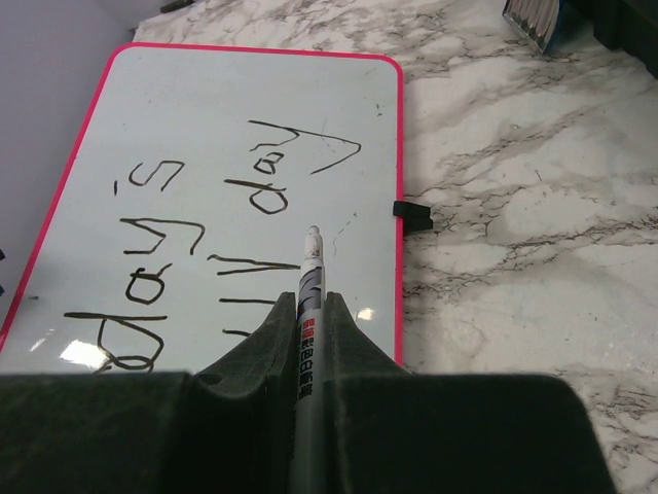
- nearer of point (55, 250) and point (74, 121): point (55, 250)
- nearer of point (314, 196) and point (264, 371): point (264, 371)
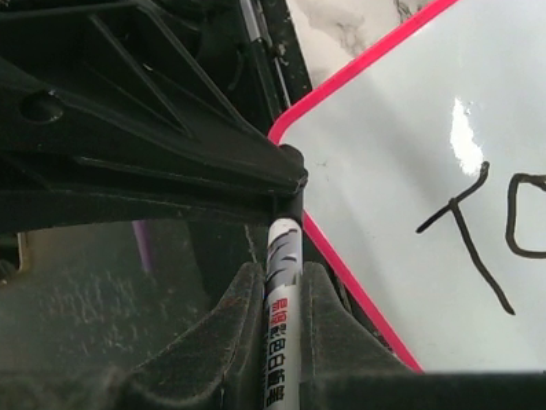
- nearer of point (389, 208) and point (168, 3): point (389, 208)
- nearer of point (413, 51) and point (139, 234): point (413, 51)
